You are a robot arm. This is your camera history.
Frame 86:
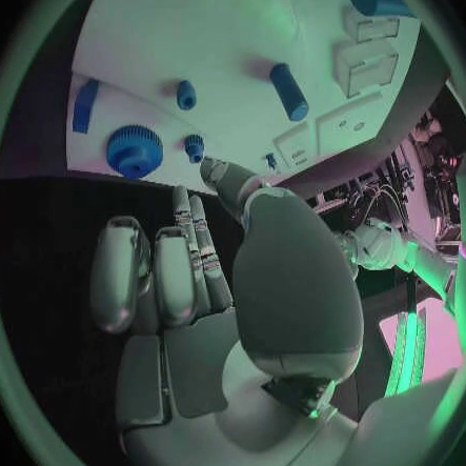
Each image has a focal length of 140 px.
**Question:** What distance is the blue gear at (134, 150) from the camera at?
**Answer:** 10.5 cm

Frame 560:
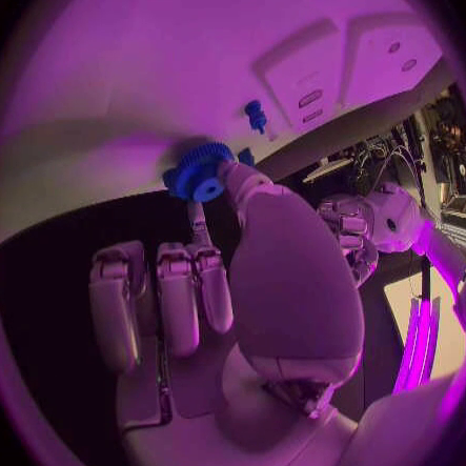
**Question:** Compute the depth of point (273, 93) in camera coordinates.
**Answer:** 8.6 cm

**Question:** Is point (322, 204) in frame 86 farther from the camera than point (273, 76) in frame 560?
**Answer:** yes

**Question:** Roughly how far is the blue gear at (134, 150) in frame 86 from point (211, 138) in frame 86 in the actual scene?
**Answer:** 8.4 cm

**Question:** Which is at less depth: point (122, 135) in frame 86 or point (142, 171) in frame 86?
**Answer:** point (122, 135) in frame 86

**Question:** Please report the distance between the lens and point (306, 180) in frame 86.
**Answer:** 38.8 cm

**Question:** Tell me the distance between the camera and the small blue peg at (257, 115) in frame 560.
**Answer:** 9.6 cm

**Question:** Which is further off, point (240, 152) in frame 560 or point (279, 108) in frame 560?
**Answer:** point (240, 152) in frame 560

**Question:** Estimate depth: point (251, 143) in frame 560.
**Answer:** 16.9 cm

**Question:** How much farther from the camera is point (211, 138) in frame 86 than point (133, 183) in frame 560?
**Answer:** 2.0 cm

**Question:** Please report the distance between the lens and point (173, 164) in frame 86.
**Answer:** 17.2 cm

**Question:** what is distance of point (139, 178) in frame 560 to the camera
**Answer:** 12.4 cm

